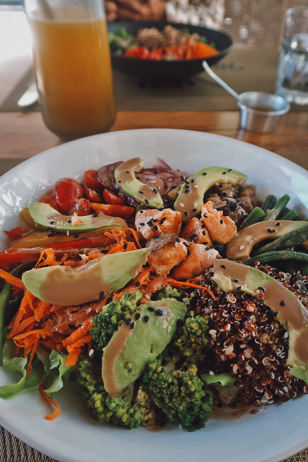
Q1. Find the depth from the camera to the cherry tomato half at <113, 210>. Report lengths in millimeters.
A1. 351 millimeters

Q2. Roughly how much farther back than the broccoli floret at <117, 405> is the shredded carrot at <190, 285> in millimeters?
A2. 46 millimeters

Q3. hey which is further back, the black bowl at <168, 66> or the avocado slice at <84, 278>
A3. the black bowl

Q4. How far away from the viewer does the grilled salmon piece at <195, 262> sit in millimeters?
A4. 293 millimeters

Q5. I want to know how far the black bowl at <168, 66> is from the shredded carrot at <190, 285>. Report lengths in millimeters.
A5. 363 millimeters

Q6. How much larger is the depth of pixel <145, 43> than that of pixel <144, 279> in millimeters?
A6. 351 millimeters

